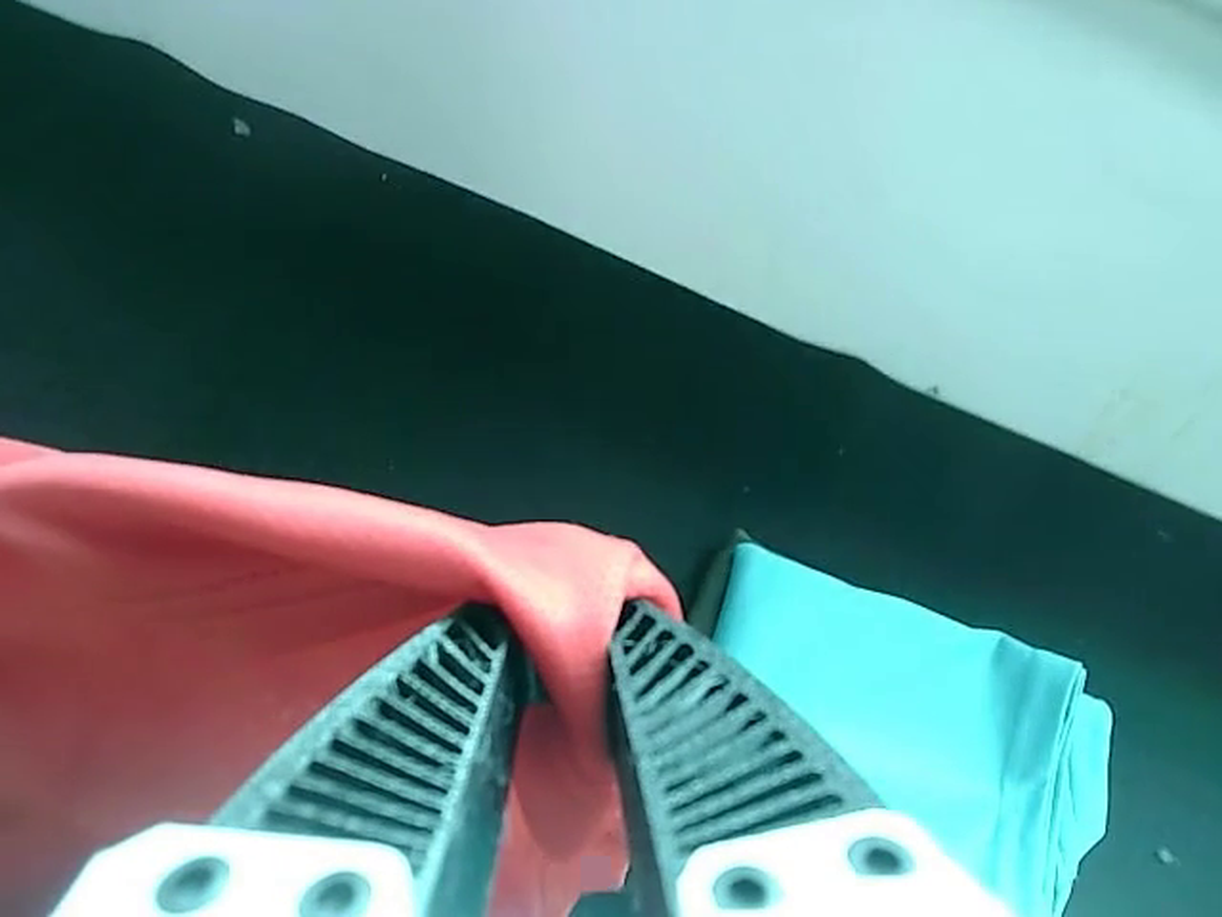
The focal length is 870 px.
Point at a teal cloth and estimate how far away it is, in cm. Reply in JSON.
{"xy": [969, 726], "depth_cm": 39.5}
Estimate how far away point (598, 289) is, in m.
0.48
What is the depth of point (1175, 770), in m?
0.42
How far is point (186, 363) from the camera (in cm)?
40.8
